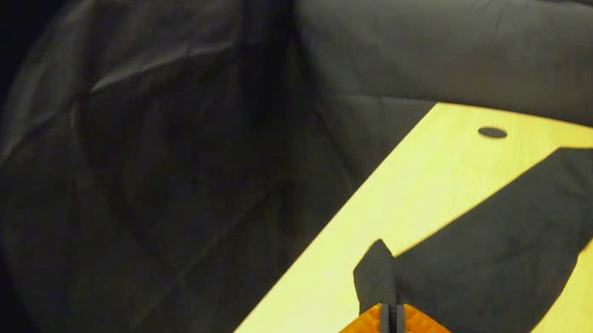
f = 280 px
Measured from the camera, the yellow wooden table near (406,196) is 11.3 inches away.
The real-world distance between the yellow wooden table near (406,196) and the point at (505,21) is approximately 20.4 inches.
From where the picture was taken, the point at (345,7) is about 24.1 inches away.
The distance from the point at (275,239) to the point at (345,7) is 28.4 inches.
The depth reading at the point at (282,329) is 7.0 inches.
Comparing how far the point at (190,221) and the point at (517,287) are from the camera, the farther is the point at (190,221).
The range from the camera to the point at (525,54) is 15.3 inches.
